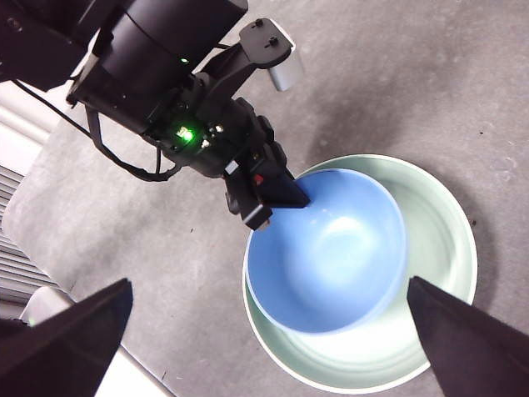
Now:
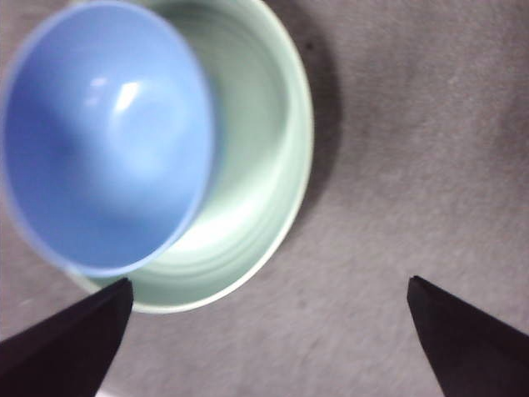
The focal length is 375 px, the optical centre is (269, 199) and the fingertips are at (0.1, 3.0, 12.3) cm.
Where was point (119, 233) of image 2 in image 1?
[305, 313]
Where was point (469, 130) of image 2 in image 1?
out of view
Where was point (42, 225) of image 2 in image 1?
[258, 292]
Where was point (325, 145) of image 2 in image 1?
[481, 295]
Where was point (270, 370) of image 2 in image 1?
out of view
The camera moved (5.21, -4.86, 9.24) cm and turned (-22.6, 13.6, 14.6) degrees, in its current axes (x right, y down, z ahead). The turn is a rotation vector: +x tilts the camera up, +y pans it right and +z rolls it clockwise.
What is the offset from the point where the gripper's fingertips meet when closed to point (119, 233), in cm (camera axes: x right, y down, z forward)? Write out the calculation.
Match in image 1: (305, 313)
Lens distortion: small
Without the rotation = (305, 313) rotated by (22.6, -13.6, -14.6) degrees = (224, 162)
Disparity in x = 224 − 119 = 105 px
Pixels from centre = 224 − 269 = -45 px
Depth = (focal length × move right − pixels from centre × move ahead) / disparity = (375 × 5.21 − (-45) × 9.24) / 105 = (1953.75 − (-415.8)) / 105 = 2369.55 / 105 = 22.6 cm
Right of the camera = (x − centre x) × depth / focal length = (119 − 269) × 22.6 / 375 = -9.0 cm
Down from the camera = (y − centre y) × depth / focal length = (233 − 199) × 22.6 / 375 = 2.0 cm
From the fingertips = (right, down, depth) − fingertips = (-9.0, 2.0, 22.6) − (0.1, 3.0, 12.3) = (-9.1, -1.0, 10.3) cm
Is that point where the fingertips would close? no
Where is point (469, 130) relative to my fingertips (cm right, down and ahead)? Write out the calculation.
Match in image 1: out of view, so can't triangulate
Estimated depth ≈ 19.4 cm
Right of the camera ≈ 10.2 cm
Down from the camera ≈ -3.5 cm
From the fingertips = (right, down, depth) − fingertips = (10.2, -3.5, 19.4) − (0.1, 3.0, 12.3) = (10.1, -6.5, 7.1) cm
Is that point where the fingertips would close? no
